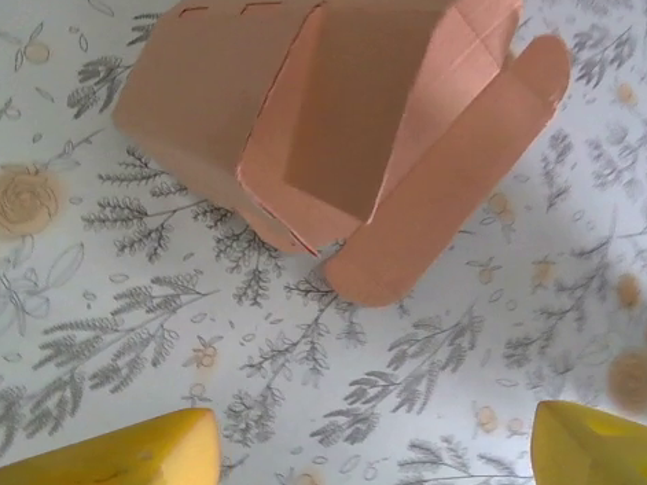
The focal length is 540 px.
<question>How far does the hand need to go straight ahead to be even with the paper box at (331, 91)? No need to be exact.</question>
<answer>Approximately 6 cm.</answer>
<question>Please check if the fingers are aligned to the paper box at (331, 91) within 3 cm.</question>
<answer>No</answer>
